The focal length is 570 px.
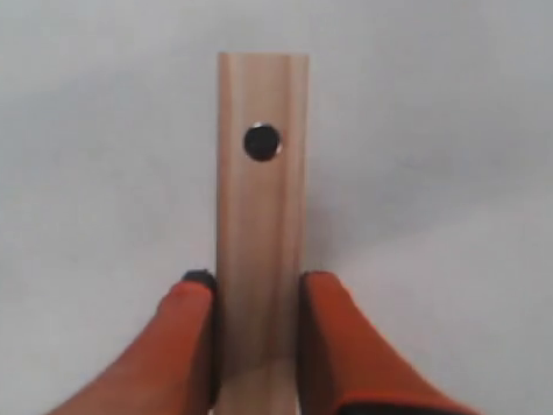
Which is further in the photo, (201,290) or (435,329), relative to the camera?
(435,329)

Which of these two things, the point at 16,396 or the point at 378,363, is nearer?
the point at 378,363

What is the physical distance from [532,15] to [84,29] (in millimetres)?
122

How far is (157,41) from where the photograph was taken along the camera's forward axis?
150 mm

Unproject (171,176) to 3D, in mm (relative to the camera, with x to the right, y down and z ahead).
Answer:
(-29, -9, 159)

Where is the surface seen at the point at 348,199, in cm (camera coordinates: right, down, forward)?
(2.1, -0.2, 16.6)

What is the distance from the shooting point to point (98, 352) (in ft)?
0.552

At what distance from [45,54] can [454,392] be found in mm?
155

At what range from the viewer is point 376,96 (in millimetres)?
159

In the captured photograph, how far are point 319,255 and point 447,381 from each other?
0.058 meters

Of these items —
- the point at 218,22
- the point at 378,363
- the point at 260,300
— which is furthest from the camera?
the point at 218,22

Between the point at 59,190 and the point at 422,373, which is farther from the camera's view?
the point at 422,373

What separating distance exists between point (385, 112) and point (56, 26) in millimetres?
92

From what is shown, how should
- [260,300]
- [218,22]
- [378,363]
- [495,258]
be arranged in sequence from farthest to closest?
[495,258], [218,22], [260,300], [378,363]

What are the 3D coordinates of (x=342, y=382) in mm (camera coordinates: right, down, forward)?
(9, 23, 77)

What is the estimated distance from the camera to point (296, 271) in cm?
10.6

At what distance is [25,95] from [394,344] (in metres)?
0.127

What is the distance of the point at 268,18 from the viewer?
0.151 metres

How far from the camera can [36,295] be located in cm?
16.3

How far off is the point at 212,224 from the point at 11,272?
0.057 metres

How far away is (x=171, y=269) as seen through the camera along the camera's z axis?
0.165m

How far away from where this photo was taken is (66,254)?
0.529 feet

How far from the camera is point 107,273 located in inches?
6.43
